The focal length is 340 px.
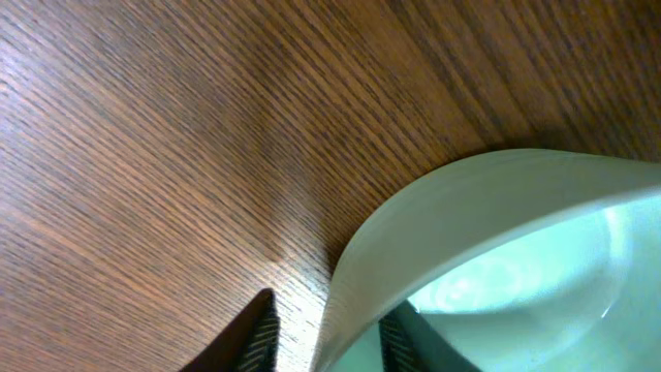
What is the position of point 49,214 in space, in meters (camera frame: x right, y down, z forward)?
(-0.080, 0.008, 0.093)

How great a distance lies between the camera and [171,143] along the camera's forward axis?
8.6 centimetres

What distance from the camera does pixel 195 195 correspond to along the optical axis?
0.093m

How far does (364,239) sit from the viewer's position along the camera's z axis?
9.1 cm

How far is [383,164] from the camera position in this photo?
0.303 ft

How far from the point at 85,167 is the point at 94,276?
37 millimetres

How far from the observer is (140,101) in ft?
0.268

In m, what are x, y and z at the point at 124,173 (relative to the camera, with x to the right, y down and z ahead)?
(-0.056, -0.004, 0.089)

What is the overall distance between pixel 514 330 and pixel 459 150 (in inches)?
2.83

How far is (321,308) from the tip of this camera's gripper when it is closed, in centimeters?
2.1

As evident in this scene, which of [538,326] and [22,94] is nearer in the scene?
[22,94]

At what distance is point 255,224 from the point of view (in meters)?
0.098

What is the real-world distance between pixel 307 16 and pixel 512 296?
107 millimetres

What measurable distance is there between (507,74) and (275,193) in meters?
0.068

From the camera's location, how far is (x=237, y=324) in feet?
0.234

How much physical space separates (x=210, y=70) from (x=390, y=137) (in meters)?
0.048

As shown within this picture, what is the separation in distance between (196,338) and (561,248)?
4.91 inches

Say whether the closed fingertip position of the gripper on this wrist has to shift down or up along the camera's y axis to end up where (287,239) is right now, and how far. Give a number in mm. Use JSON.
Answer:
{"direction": "up", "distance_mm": 18}

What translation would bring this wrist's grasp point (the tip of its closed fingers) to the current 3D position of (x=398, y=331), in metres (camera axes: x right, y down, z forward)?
(0.015, -0.002, -0.023)

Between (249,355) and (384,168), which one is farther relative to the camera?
(384,168)

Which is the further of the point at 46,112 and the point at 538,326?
the point at 538,326

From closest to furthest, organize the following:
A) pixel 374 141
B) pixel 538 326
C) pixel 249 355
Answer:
pixel 249 355 → pixel 374 141 → pixel 538 326

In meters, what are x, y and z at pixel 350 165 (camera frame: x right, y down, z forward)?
(0.005, -0.006, 0.092)

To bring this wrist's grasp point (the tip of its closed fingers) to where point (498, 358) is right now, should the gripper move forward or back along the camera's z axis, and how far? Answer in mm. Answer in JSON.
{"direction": "forward", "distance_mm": 26}

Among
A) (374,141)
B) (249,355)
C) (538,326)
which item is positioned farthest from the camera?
(538,326)

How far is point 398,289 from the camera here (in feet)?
0.202

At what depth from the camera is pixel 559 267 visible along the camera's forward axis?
10.7cm
